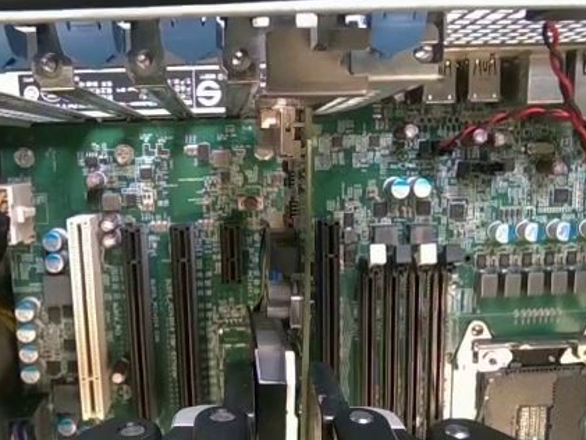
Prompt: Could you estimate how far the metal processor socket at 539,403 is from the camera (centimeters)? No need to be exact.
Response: Roughly 26 centimeters.

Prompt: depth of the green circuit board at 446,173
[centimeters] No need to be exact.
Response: 24 centimeters, roughly.

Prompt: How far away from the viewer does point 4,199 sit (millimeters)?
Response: Estimated at 198 millimeters.

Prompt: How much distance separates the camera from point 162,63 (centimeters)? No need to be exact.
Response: Somewhere near 12 centimeters.

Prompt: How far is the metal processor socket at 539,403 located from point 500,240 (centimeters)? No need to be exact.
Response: My estimate is 8 centimeters.

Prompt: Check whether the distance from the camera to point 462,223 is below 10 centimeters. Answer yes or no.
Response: No

